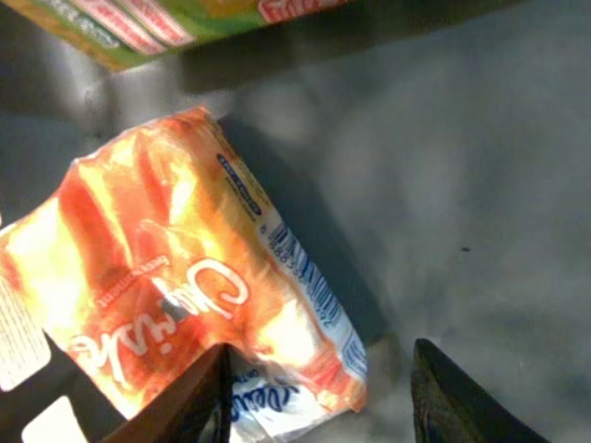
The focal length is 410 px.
1. In which direction and by how much should the end effector translate sideways to align with the orange snack packet near [163, 281]? In cm, please.
left: 3.0
2. Should the arm shift up or down, in the image from its camera, to be aimed at the orange snack packet near [163, 281]?
up
3. Depth estimate for the orange snack packet near [163, 281], please. In cm, please. Just the number.
7.7
